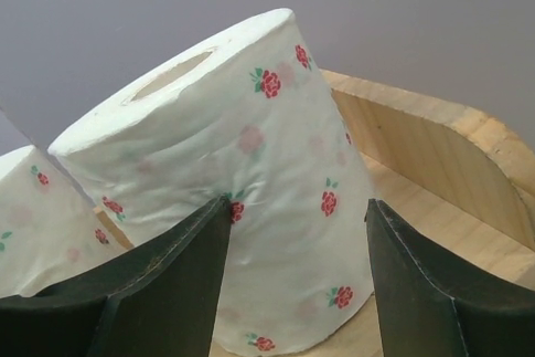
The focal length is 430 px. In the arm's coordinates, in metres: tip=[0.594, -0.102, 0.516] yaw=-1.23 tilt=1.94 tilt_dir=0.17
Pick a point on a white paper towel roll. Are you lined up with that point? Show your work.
White paper towel roll: pixel (32, 233)
Going straight down, the gripper lands at: (363, 328)
Offset right in the picture: about -0.104 m
Offset up in the picture: about 0.011 m
Picture right, in the arm's axes = (cos(yaw), sin(yaw)) = (cos(-1.23), sin(-1.23)) = (0.334, -0.942)
Picture up, in the arm's axes = (-sin(yaw), cos(yaw)) = (0.942, 0.334)
Move = offset right * picture right + offset up * picture up = -0.104 * (0.334, -0.942) + 0.011 * (0.942, 0.334) = (-0.024, 0.102) m
New position = tip + move = (0.594, -0.102) + (-0.024, 0.102) = (0.570, 0.000) m
Length of the move = sqrt((-0.024)^2 + 0.102^2) = 0.105 m
Lined up (within 0.02 m)? 0.105 >= 0.02, so no
